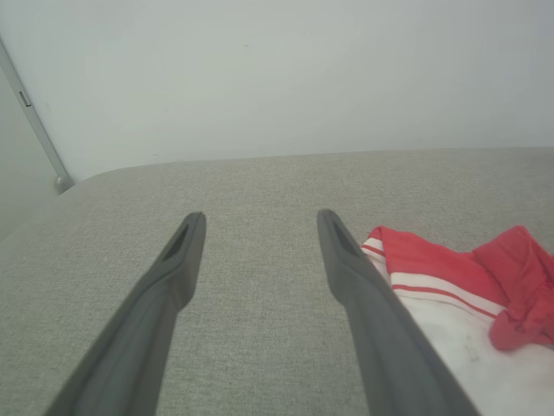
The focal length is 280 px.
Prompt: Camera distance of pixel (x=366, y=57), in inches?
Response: 22.0 in

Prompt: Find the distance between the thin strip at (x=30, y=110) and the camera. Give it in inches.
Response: 26.6 in

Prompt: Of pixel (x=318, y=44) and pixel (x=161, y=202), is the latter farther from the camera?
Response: no

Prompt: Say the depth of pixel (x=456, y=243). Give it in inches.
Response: 10.3 in

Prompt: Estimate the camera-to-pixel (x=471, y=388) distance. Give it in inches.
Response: 6.2 in

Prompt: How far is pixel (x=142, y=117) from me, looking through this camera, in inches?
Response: 26.7 in

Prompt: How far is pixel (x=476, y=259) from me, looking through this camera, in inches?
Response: 8.8 in

